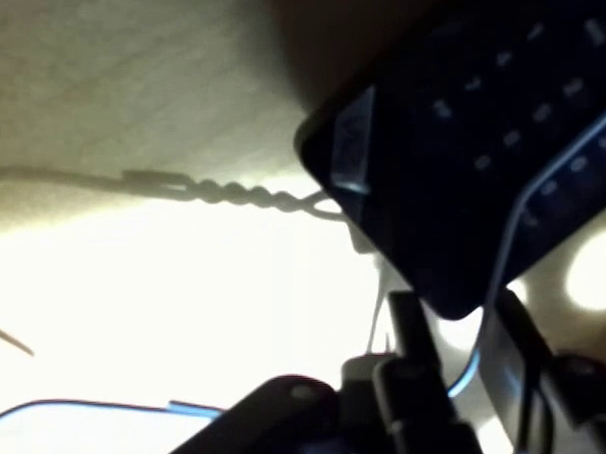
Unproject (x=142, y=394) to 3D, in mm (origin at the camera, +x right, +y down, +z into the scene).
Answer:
(-41, 43, 190)

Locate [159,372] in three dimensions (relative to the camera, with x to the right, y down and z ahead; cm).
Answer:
(-3.7, 3.7, 18.8)

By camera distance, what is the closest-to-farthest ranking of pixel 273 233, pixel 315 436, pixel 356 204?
pixel 315 436 < pixel 356 204 < pixel 273 233

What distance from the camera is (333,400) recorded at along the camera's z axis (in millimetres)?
123

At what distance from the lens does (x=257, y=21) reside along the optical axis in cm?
16.0

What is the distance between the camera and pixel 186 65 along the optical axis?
16.2 cm

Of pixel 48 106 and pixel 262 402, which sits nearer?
pixel 262 402

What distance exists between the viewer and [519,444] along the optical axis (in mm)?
143

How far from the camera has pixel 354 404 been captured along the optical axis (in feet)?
0.41

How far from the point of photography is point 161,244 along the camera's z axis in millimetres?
176

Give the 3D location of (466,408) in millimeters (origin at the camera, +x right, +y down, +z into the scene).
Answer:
(45, 50, 200)

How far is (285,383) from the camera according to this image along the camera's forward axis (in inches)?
4.66

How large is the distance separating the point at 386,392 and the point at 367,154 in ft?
0.16

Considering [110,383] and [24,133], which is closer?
[24,133]

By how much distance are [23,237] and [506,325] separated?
0.11 m

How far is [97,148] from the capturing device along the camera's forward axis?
16.7 cm

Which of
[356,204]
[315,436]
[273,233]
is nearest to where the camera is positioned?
[315,436]

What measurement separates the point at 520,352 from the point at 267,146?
0.237 ft

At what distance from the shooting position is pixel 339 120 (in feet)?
0.47

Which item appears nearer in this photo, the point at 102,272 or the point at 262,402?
the point at 262,402

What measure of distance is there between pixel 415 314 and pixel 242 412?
1.96 inches

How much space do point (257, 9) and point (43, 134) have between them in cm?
5.5

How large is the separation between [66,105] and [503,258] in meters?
0.10
